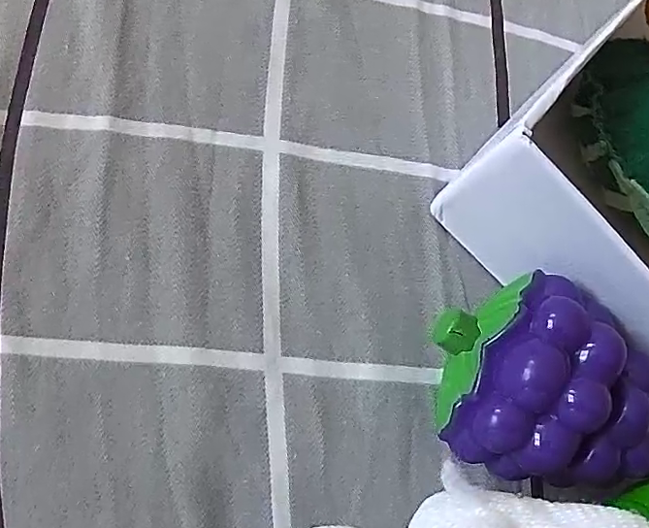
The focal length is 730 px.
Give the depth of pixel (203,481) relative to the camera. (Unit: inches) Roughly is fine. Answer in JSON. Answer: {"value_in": 6}
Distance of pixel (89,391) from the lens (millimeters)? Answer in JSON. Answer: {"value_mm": 155}
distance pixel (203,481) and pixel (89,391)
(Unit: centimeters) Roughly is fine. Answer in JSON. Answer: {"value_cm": 3}
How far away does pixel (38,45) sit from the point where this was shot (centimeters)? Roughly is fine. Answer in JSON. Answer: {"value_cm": 17}
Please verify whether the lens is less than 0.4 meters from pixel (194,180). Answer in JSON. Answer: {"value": true}
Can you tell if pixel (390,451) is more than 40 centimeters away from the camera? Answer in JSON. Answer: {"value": false}
